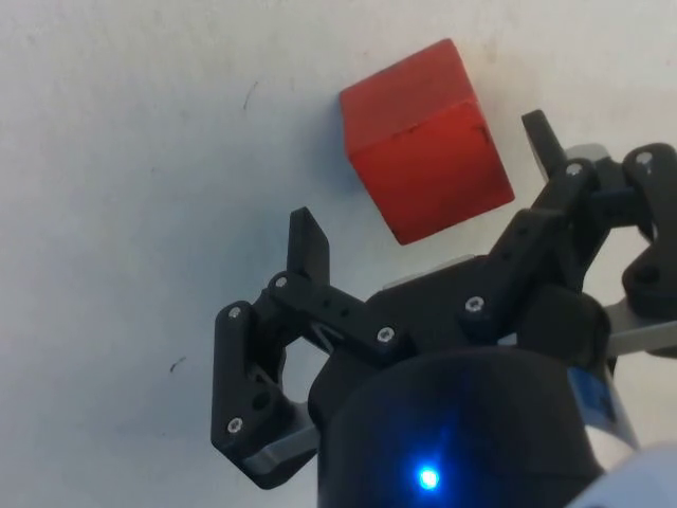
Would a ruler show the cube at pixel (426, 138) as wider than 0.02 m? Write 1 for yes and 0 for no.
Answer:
1
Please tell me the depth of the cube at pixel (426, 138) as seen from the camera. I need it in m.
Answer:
Approx. 0.222 m.
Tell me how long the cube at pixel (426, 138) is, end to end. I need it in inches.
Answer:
Approx. 2.7 in.
